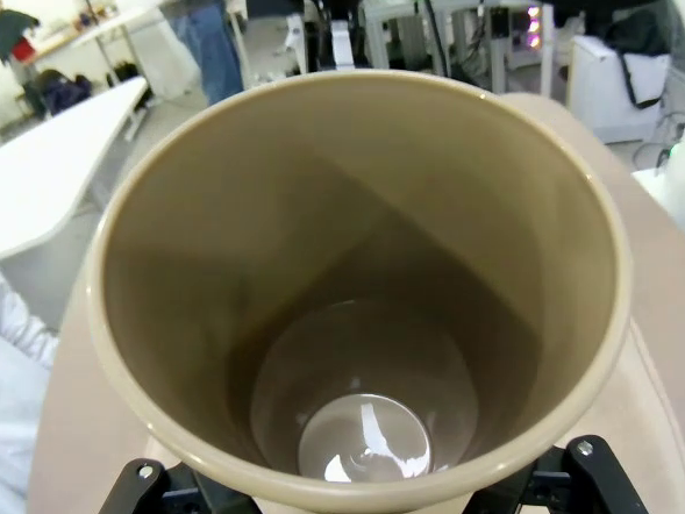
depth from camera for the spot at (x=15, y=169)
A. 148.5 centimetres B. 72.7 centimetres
B
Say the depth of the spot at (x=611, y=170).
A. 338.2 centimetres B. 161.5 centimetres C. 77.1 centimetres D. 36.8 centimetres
D
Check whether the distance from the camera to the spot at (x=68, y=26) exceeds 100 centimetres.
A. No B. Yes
B
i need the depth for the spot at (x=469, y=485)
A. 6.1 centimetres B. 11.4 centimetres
A
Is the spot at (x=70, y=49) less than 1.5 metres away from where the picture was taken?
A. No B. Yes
A
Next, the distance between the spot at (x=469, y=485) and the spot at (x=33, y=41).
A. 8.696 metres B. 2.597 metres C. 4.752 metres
C
